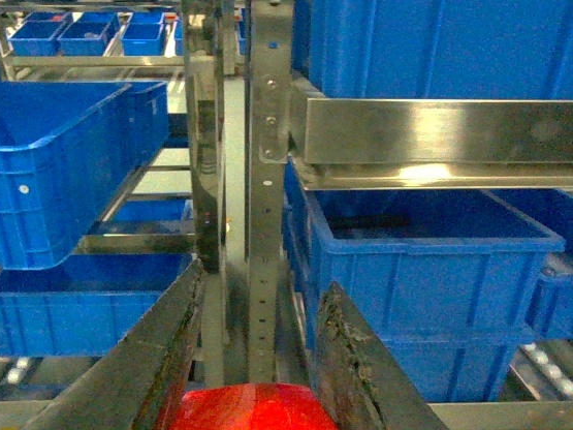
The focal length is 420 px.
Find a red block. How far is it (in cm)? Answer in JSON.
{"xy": [248, 410], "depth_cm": 7.4}
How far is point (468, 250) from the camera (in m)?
0.592
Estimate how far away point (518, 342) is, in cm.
66.8
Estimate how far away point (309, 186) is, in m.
0.461
